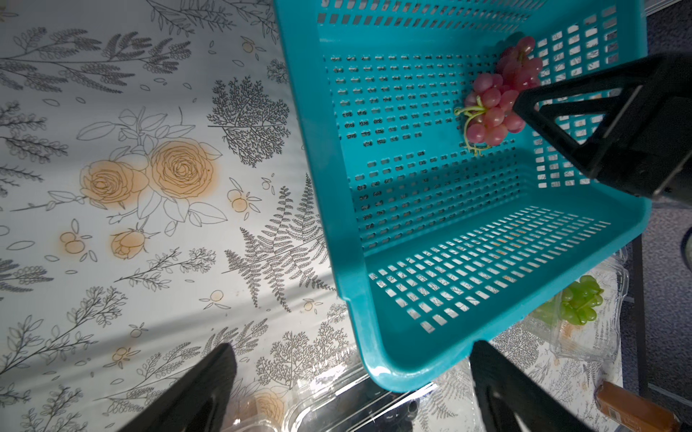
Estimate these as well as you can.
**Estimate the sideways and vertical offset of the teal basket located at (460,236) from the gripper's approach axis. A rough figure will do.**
right: 11 centimeters, down: 4 centimeters

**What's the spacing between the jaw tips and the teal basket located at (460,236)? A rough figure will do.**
20 centimeters

